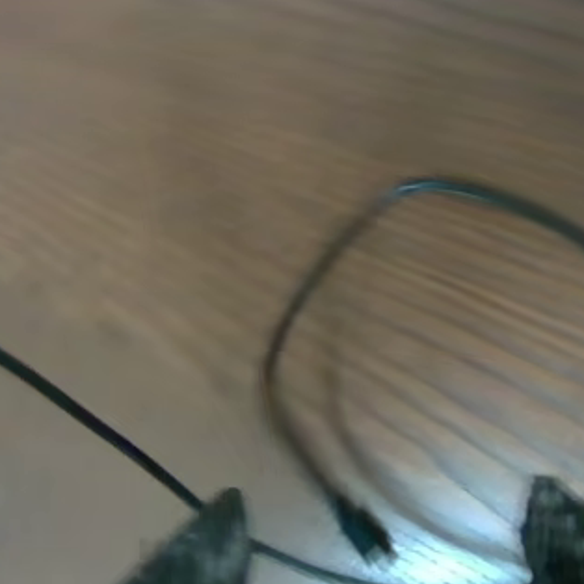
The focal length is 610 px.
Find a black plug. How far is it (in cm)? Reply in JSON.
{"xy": [363, 530], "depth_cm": 26.6}
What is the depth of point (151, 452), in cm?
32.3
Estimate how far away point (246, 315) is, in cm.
30.3
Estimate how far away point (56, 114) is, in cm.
37.9
